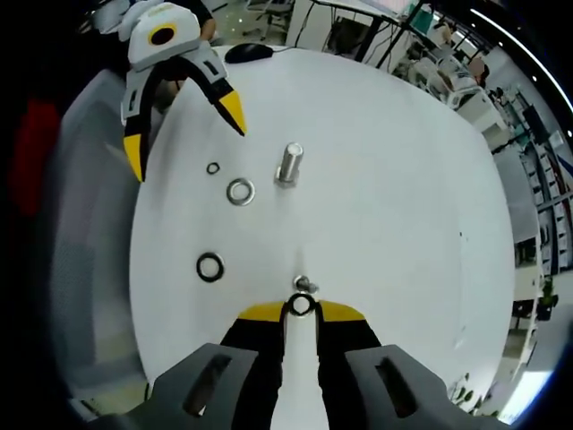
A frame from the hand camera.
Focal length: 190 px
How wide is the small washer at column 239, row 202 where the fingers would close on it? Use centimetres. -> 3.5cm
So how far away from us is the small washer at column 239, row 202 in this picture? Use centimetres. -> 22.5cm
